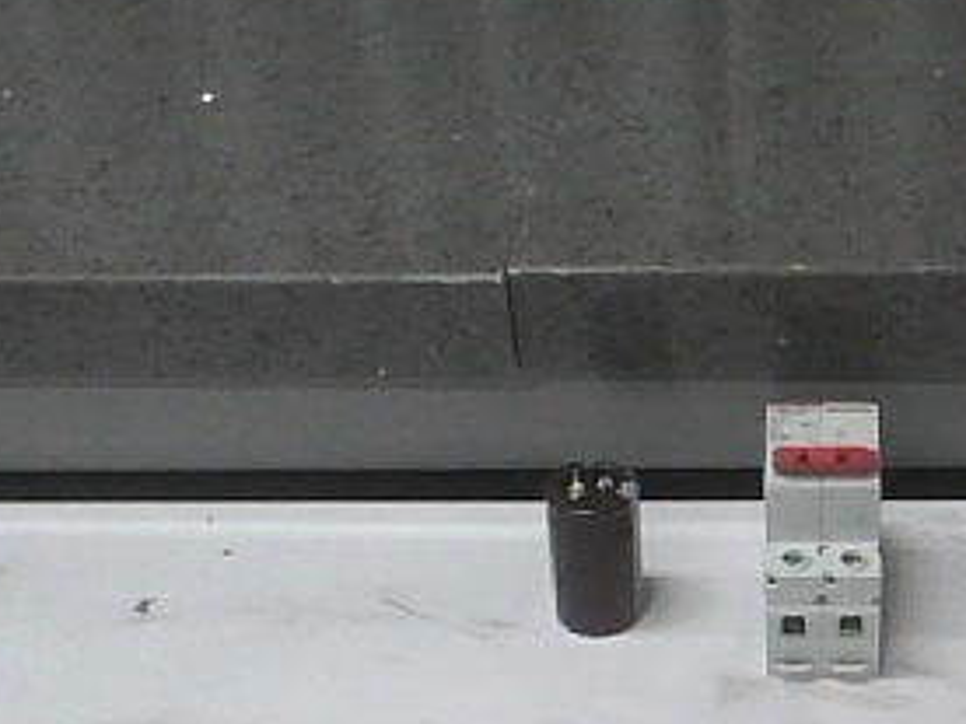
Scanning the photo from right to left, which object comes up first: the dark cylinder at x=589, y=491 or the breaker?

The breaker.

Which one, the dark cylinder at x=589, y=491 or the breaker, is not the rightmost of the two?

The dark cylinder.

